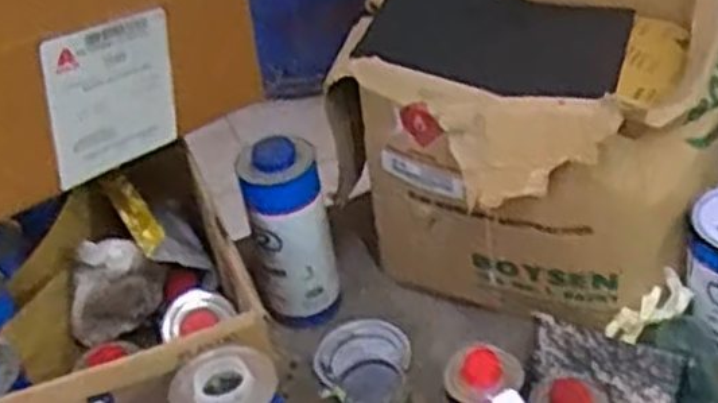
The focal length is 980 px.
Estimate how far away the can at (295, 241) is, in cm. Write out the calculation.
Opposite edges: (270, 134), (307, 325)
Actual size ≈ 21.3 cm
Apparent size = √((307 - 270)² + (325 - 134)²) = 195 px
Distance from the camera = focal length · actual size / apparent size = 980 · 21.3 / 195 = 107.0 cm
